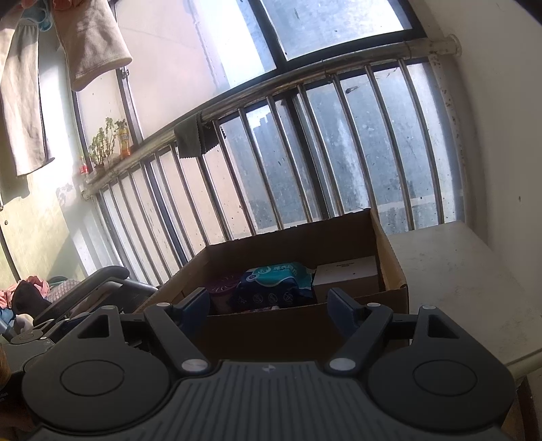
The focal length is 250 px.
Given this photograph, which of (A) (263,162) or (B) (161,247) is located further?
(B) (161,247)

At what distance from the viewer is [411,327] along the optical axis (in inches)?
3.00

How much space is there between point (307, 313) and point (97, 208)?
161.3cm

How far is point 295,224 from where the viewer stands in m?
0.928

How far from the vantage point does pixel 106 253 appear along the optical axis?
141.7 centimetres

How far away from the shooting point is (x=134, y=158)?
104.2 cm

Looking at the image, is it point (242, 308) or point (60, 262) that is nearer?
point (242, 308)

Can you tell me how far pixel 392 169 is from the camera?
2.412 ft

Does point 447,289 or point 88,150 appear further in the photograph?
point 88,150

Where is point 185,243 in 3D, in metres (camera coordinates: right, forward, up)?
(-0.398, 1.129, -0.047)

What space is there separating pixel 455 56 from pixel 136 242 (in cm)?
167.1

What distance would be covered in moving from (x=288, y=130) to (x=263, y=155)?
0.127 metres

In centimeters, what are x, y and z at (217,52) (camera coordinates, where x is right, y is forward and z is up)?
(-21.9, 82.8, 74.1)

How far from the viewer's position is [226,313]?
15.19 inches

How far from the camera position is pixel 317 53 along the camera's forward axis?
682mm

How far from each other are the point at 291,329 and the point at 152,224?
3.871 feet

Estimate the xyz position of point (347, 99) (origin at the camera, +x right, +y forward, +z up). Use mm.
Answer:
(242, 695, 423)

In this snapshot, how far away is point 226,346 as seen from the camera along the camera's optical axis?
220mm

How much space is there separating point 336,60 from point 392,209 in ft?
1.693

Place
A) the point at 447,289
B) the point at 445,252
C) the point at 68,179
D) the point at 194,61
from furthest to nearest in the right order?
the point at 68,179 → the point at 194,61 → the point at 445,252 → the point at 447,289

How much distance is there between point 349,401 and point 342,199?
2.750ft

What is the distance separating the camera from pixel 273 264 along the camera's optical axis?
0.410 m

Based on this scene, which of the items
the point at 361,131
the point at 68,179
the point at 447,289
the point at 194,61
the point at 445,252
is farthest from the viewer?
the point at 68,179
